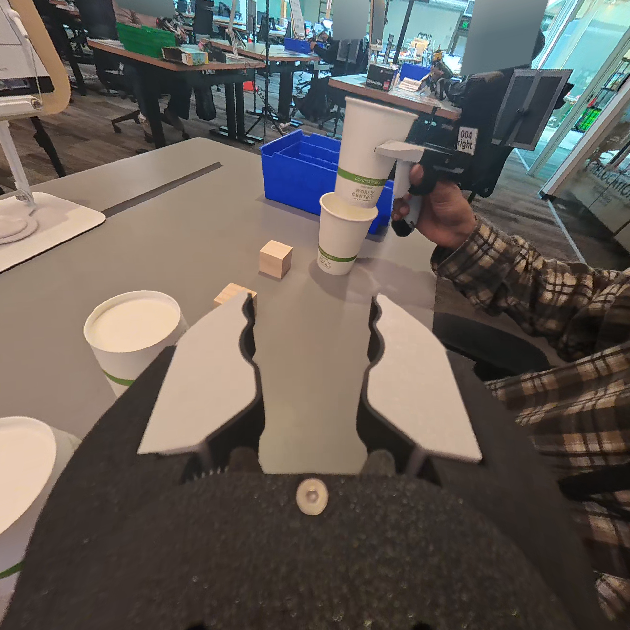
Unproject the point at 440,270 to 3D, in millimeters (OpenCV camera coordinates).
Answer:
(198, -71, 417)

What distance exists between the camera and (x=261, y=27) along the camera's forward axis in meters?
4.197

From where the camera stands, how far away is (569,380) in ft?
1.002

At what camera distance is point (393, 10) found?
3471 millimetres

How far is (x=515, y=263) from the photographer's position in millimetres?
381

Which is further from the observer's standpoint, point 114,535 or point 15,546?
point 15,546

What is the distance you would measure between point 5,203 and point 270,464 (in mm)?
597

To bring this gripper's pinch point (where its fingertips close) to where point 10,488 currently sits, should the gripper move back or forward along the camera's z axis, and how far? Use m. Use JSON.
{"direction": "back", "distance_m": 0.018}

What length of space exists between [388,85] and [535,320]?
5.568 feet

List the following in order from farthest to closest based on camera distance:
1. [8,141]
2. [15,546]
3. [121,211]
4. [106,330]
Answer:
[121,211], [8,141], [106,330], [15,546]

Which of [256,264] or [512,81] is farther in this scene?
[512,81]

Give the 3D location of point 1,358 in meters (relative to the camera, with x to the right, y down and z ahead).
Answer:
(-0.323, 0.045, 0.272)

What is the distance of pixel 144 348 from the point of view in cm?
18.5

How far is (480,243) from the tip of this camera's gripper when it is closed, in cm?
33.8

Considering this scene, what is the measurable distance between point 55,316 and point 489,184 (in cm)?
208.8

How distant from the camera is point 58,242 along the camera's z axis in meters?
0.396

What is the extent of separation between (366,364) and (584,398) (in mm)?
225

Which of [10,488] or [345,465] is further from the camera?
[345,465]

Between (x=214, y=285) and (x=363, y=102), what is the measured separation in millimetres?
295

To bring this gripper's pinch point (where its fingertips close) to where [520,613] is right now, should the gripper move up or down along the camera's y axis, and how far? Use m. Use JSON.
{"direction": "down", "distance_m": 0.052}

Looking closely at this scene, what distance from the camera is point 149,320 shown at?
203 millimetres

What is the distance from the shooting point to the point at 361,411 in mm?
75

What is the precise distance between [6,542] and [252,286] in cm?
32.4

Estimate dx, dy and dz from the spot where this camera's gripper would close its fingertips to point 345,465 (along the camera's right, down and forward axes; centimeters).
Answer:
(3.0, 15.5, 11.2)

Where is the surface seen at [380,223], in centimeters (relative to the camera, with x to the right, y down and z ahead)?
(13.6, -19.0, 54.8)

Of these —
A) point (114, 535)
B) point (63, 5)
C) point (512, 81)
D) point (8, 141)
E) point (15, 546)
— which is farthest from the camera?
point (63, 5)

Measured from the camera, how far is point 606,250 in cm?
256.2
